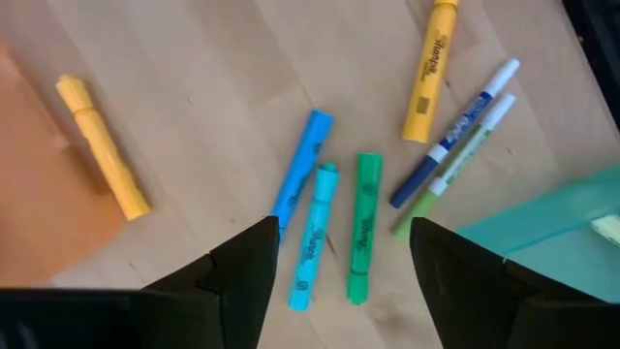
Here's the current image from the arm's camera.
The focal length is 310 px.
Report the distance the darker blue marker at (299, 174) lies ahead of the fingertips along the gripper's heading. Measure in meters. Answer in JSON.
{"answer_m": 0.125}
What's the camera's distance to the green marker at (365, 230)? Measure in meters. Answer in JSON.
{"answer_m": 0.238}
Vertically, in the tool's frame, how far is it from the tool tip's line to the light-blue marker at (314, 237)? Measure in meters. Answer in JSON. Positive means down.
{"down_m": 0.070}
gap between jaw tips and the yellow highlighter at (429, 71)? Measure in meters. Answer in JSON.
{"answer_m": 0.161}
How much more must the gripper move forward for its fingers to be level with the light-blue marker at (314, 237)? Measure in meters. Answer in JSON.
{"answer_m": 0.114}
